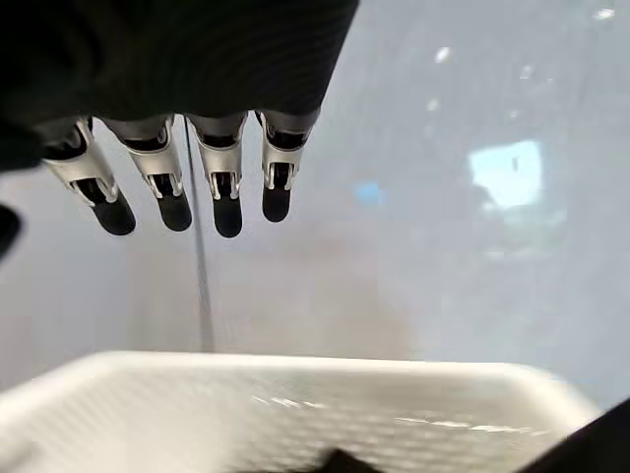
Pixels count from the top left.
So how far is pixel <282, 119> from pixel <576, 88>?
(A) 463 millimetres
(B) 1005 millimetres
A

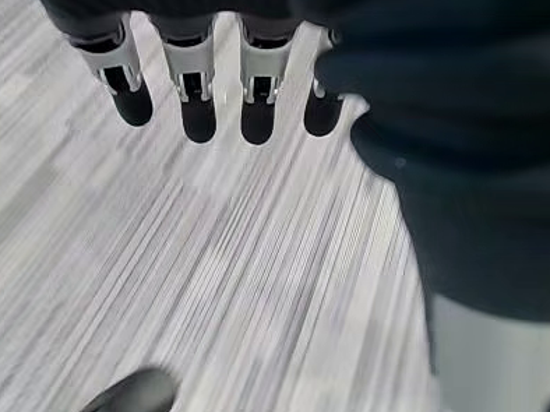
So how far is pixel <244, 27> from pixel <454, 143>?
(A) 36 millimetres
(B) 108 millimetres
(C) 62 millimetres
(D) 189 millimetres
C

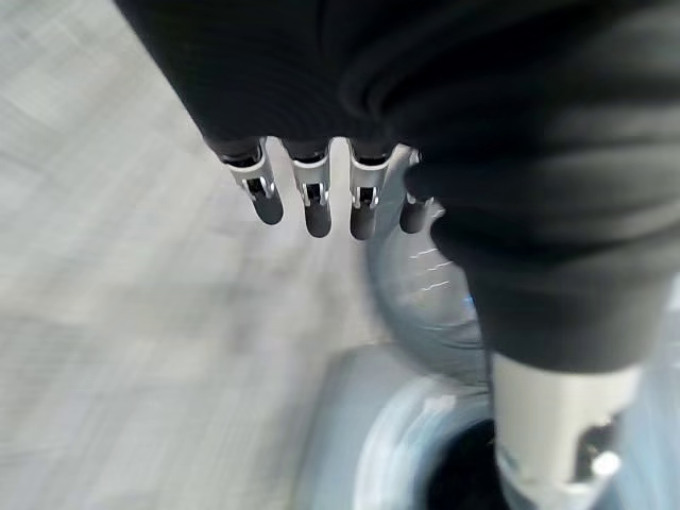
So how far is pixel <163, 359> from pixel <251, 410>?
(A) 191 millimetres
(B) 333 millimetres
A

